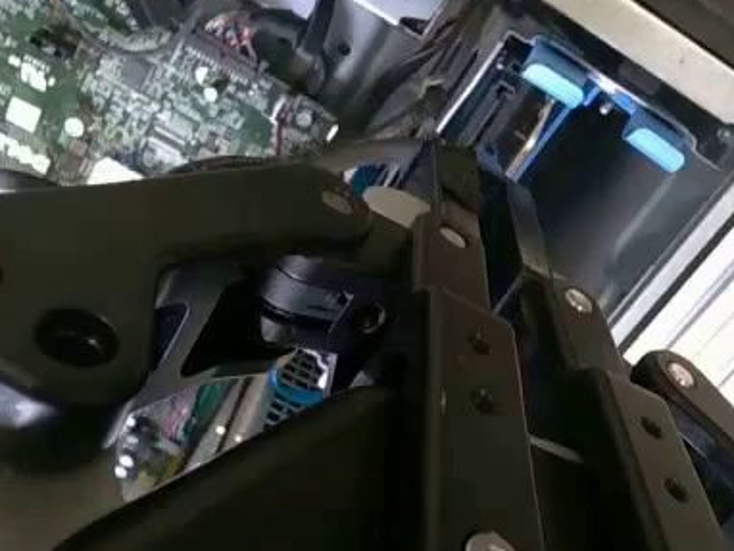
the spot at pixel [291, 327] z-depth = 10.7 centimeters
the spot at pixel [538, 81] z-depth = 18.2 centimeters
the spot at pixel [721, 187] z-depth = 18.8 centimeters
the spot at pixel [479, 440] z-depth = 7.7 centimeters
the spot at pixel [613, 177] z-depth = 26.0 centimeters
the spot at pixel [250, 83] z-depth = 33.2 centimeters
